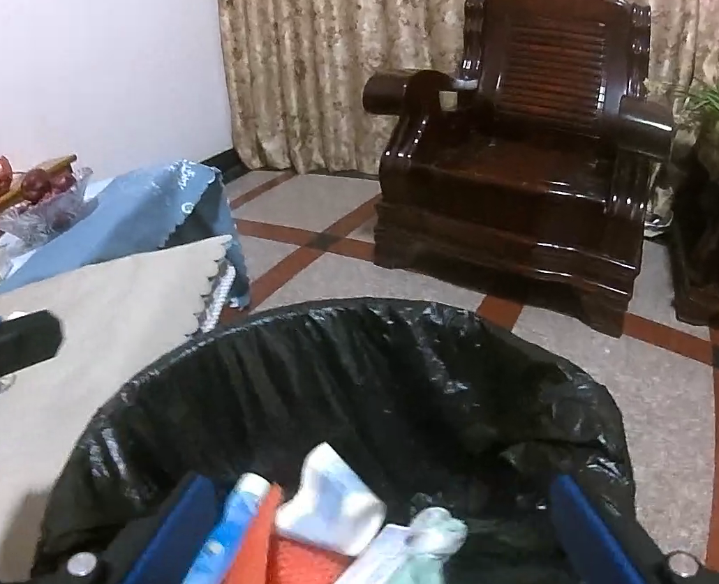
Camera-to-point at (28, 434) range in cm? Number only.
29.6
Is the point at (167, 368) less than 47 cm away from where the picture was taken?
yep
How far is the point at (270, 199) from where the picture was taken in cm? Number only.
209.5
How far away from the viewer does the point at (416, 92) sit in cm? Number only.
113.0
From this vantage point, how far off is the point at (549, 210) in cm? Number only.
100.2
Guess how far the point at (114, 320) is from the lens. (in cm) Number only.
43.0
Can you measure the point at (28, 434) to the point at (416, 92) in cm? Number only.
118.2
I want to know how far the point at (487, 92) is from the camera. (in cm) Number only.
145.9
